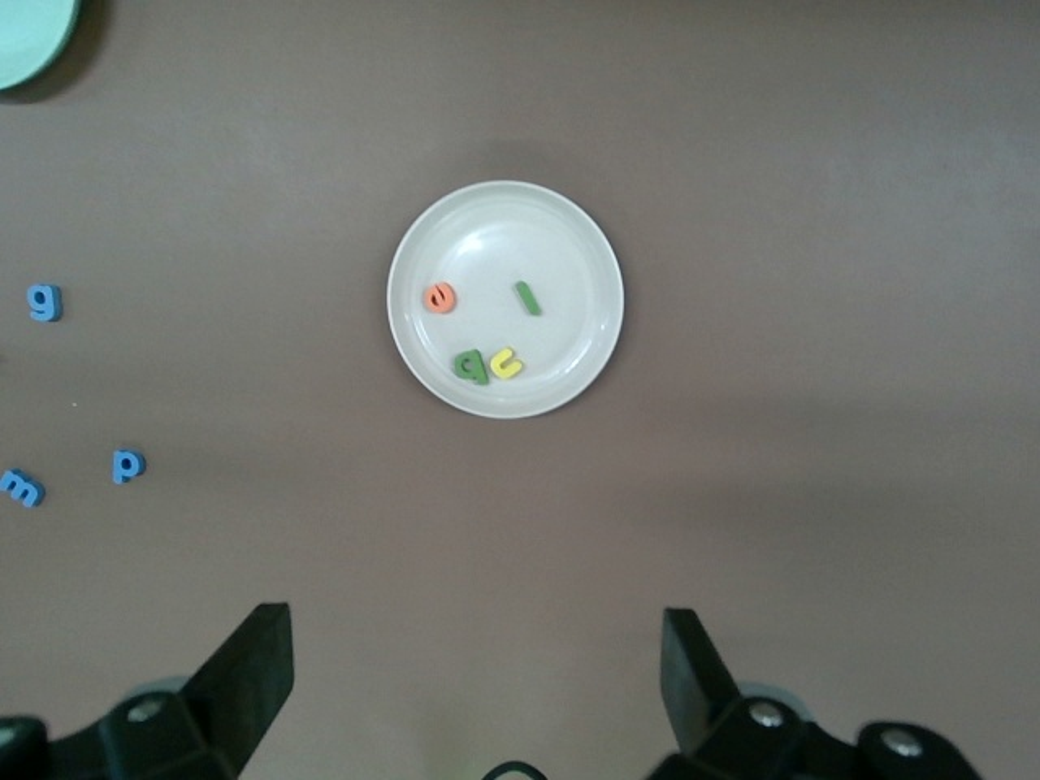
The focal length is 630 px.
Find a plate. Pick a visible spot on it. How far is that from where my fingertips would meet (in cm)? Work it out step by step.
Where the fingertips would meet: at (482, 621), depth ≈ 16.4 cm
Plate: at (525, 264), depth ≈ 54.0 cm
Ahead = object depth − fingertip depth = 54.0 − 16.4 = 37.6 cm
Right of the fingertips ≈ 1.2 cm
Down from the fingertips ≈ -17.0 cm
Straight-line distance = √(ahead² + right² + down²) = √(37.6² + 1.2² + (-17.0)²) = 41.3 cm
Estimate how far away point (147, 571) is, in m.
0.628
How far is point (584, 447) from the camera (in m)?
0.577
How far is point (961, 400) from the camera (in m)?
0.551
